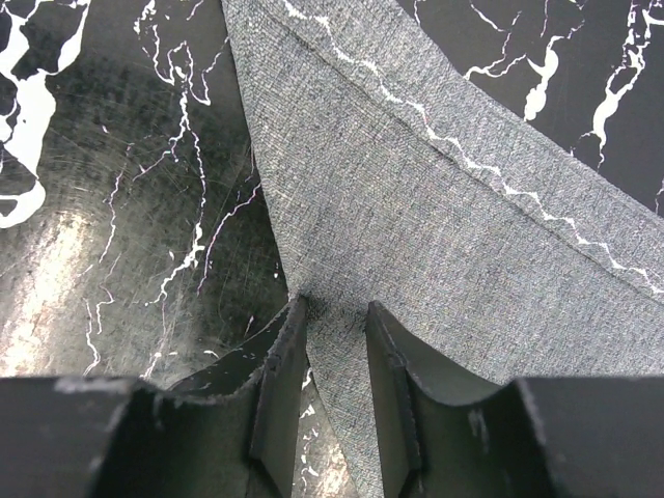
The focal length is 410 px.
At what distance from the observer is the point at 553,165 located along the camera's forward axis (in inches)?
6.47

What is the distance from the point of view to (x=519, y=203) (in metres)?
0.163

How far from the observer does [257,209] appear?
146 millimetres

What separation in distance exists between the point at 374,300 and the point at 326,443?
61mm

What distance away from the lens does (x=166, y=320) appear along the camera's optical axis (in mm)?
143

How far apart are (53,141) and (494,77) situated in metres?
0.159

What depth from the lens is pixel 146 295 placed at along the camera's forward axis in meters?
0.141

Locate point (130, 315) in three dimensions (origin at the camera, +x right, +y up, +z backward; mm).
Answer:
(-72, -22, -141)

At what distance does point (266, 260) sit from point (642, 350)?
17.8 cm

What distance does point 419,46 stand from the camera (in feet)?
0.473

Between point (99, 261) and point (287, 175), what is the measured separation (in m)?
0.071

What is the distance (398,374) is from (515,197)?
0.365 ft

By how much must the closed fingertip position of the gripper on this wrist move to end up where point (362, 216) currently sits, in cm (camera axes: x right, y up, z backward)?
(1.2, 3.3, -0.3)

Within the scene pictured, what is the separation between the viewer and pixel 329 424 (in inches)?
6.34

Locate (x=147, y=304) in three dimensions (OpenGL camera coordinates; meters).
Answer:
(-0.066, -0.018, -0.142)

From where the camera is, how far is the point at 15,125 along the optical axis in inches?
4.99

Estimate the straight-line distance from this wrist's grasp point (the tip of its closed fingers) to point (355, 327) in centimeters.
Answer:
1.6

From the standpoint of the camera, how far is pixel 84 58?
0.422 feet

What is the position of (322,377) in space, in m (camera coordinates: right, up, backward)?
(-0.005, -0.048, -0.157)

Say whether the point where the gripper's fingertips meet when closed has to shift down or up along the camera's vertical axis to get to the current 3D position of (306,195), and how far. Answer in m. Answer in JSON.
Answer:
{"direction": "up", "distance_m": 0.040}

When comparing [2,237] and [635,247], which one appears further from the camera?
[635,247]

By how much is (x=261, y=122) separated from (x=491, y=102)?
0.090 m

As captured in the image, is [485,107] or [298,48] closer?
[298,48]

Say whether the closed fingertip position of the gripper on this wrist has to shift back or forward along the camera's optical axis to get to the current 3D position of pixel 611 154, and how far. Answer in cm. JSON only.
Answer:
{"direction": "forward", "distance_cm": 2.5}
